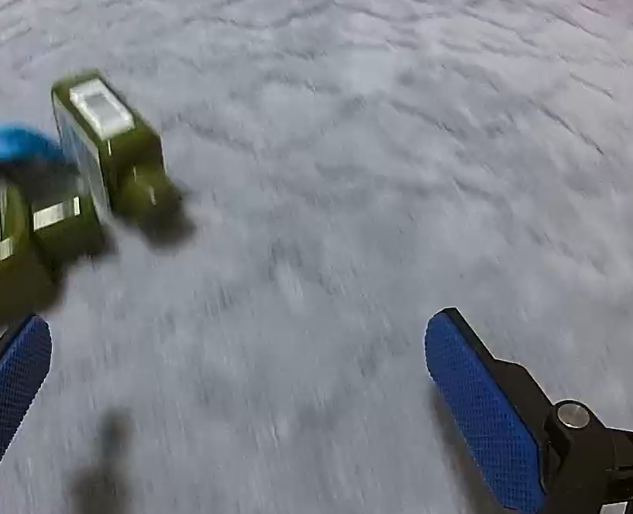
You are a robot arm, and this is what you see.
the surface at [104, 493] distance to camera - 11.8 centimetres.
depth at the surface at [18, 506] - 11.2 centimetres.
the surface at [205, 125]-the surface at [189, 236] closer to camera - The surface at [189, 236].
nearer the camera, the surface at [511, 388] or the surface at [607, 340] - The surface at [511, 388].
